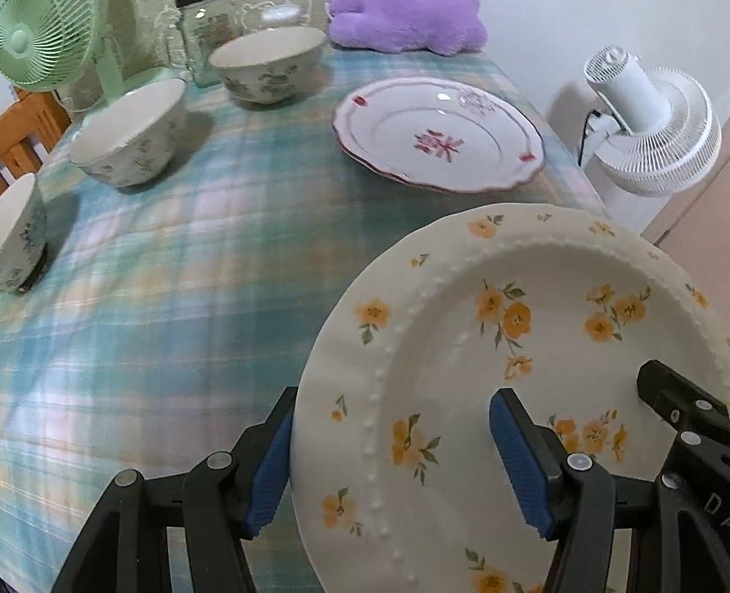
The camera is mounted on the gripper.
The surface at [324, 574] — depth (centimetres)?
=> 7.4 centimetres
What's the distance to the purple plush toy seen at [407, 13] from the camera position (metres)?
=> 0.343 metres
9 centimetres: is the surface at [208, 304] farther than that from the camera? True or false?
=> true
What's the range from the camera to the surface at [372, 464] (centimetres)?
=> 9.1 centimetres
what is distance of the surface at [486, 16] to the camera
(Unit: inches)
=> 16.1 inches
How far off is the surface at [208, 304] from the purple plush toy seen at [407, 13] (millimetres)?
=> 434 millimetres
